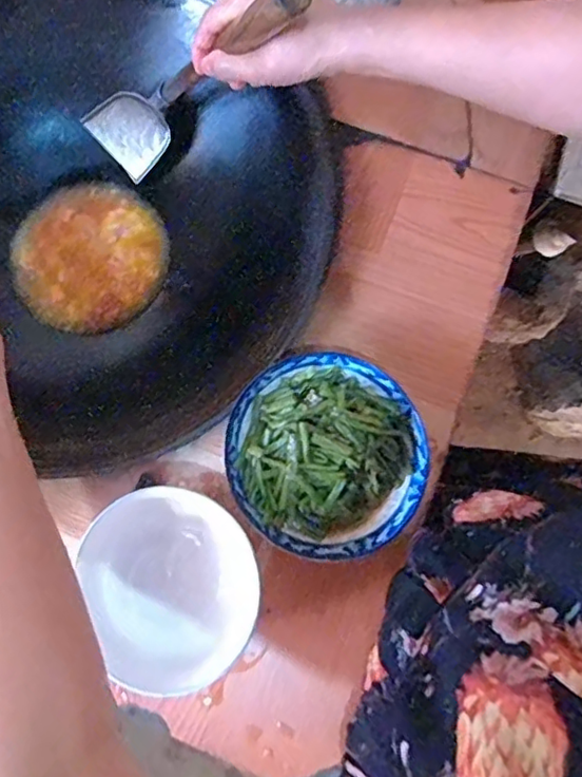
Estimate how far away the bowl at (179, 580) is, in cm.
52.5
